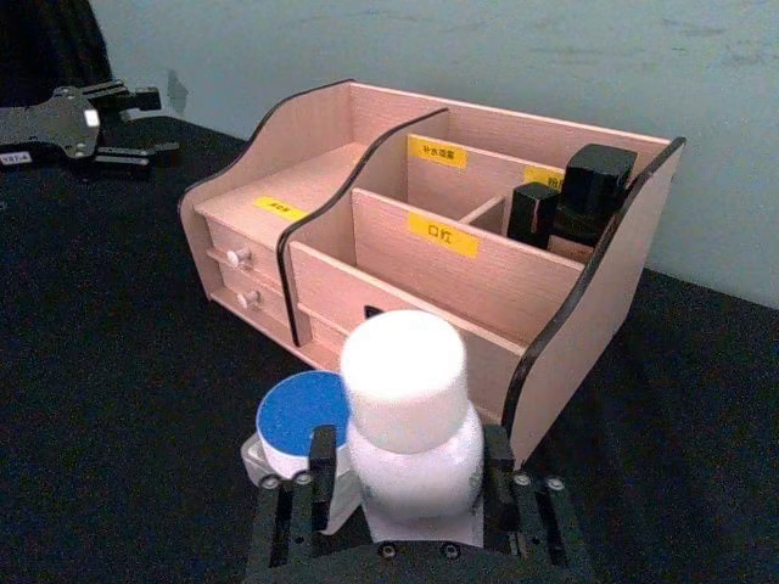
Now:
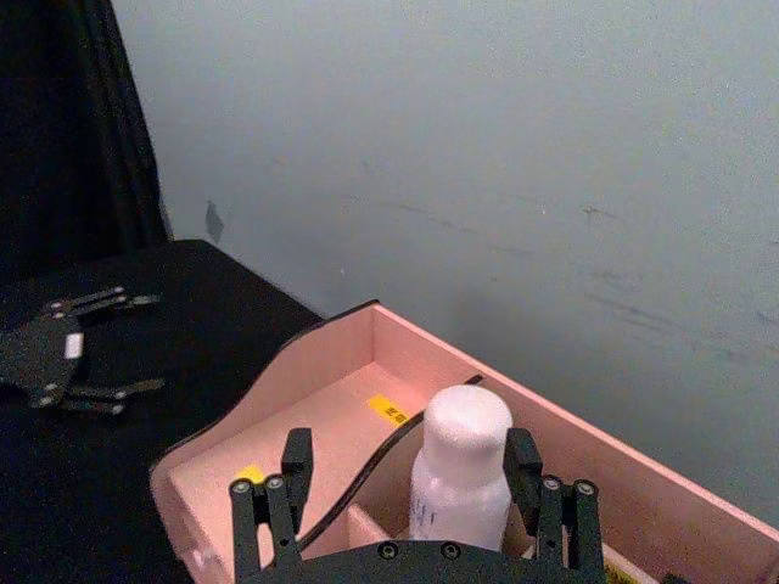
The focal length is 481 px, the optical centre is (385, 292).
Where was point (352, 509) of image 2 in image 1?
[355, 189]
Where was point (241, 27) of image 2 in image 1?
out of view
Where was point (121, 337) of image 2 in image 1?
[108, 184]
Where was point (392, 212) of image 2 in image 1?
[356, 20]
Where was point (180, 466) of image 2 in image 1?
[204, 203]
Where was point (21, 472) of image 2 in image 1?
[48, 269]
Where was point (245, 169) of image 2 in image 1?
[205, 19]
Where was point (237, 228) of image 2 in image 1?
[202, 89]
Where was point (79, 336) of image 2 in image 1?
[95, 112]
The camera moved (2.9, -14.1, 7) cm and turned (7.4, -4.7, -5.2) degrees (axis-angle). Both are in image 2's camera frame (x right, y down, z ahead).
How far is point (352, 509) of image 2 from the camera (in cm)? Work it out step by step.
Same point in image 1: (355, 189)
Lens distortion: small
With the camera's turn undone = (355, 189) rotated by (-7.4, 4.7, 5.2) degrees = (401, 252)
Parallax in y = 252 − 509 = -257 px
Pixels from centre = 252 − 292 = -40 px
Depth = (focal length × move down − pixels from centre × move ahead) / parallax = (481 × (-14.1) − (-40) × 7) / (-257) = (-6782.1 − (-280)) / (-257) = -6502.1 / (-257) = 25.3 cm
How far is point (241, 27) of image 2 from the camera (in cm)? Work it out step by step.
Same point in image 1: out of view, so can't triangulate
Estimated depth ≈ 54.2 cm
